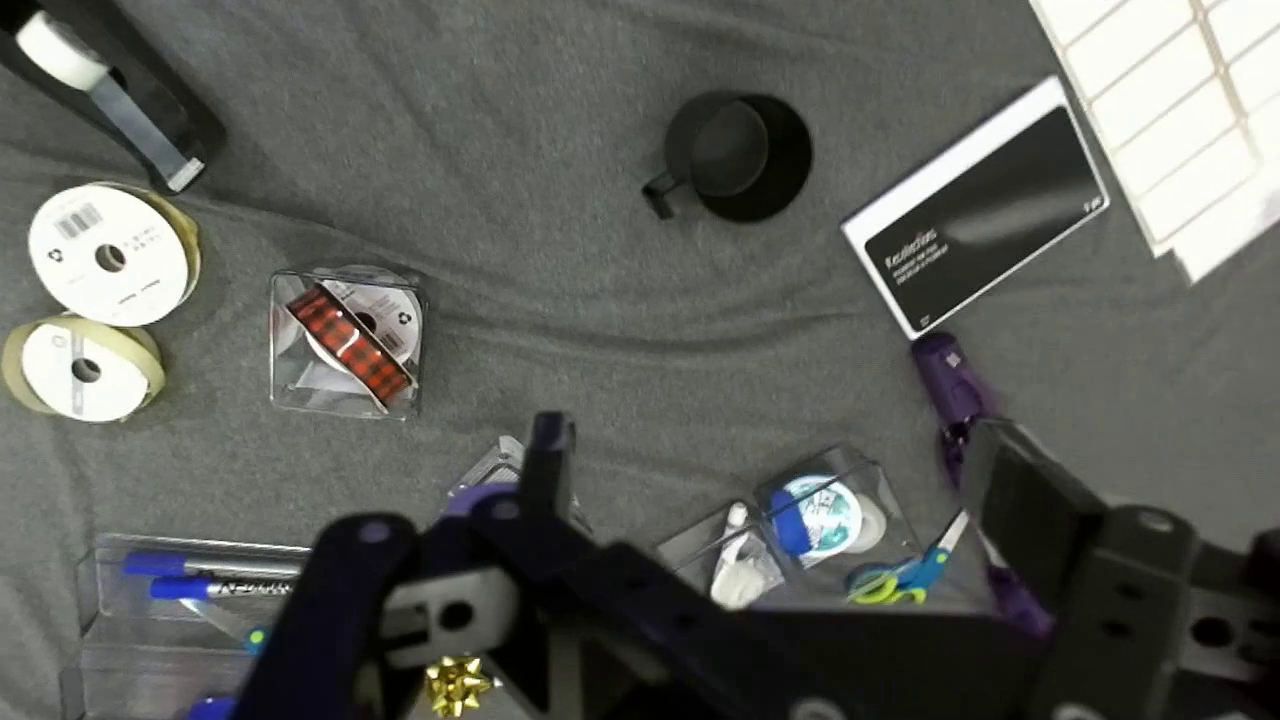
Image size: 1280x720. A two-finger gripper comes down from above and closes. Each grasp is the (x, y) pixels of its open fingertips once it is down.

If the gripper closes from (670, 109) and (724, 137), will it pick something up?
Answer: Yes

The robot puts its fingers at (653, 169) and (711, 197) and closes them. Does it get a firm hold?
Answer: Yes

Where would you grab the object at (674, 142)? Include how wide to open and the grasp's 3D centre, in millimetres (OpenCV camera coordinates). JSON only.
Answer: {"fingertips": [[648, 150], [724, 155]], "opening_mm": 54, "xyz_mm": [31, -145, 505]}

